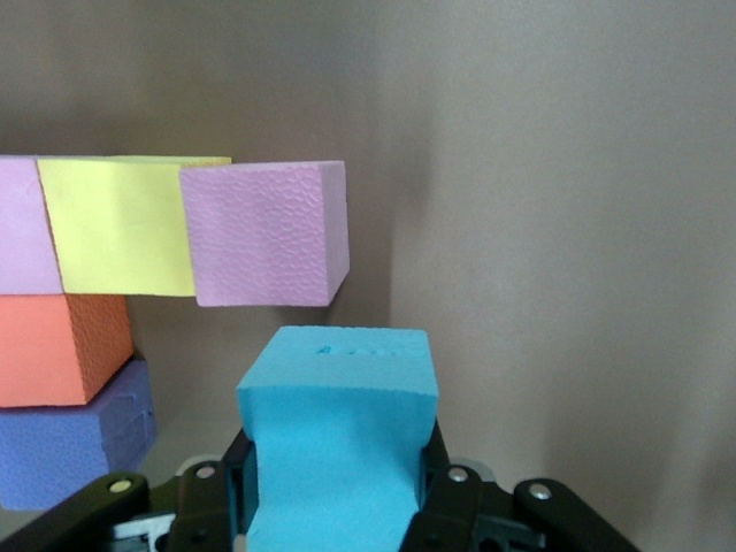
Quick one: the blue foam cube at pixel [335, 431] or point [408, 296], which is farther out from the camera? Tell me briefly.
I think point [408, 296].
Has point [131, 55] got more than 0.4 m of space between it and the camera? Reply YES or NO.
NO
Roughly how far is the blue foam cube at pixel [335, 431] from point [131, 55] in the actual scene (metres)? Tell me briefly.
About 0.217 m, straight-line.
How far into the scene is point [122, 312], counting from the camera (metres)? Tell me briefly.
The camera is 0.260 m from point [122, 312].
